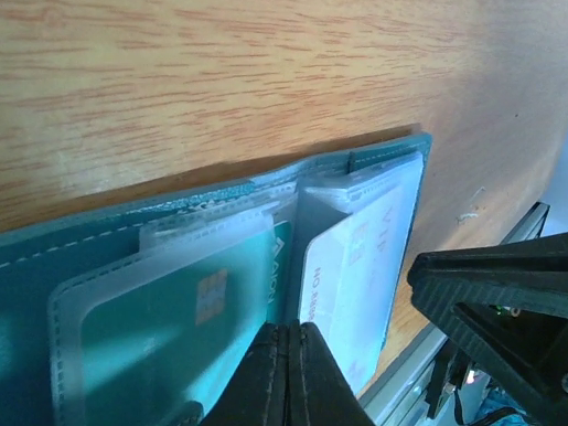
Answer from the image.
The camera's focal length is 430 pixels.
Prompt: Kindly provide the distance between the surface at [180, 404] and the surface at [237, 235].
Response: ~3.7 cm

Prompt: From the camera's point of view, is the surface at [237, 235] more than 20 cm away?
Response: no

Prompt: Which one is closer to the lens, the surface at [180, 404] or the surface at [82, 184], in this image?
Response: the surface at [82, 184]

